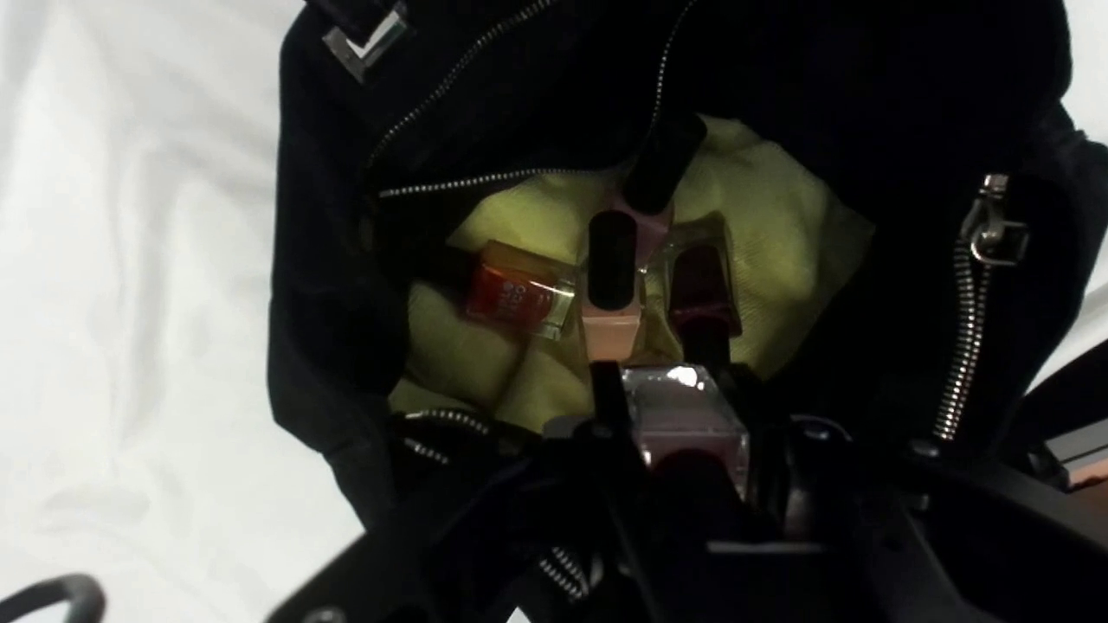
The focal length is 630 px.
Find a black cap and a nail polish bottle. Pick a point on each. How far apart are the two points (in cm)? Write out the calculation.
Black cap: pixel (675, 139), depth: about 22.7 cm
Nail polish bottle: pixel (609, 282), depth: about 23.2 cm
Difference in the image plane: about 5.6 cm
Depth difference = 23.2 - 22.7 = 0.5 cm
Distance = sqrt(difference in the image plane^2 + depth difference^2) = sqrt(5.6^2 + 0.5^2) = 5.6 cm
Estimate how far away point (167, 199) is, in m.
0.30
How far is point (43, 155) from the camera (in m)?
0.29
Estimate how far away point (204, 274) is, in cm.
31.8
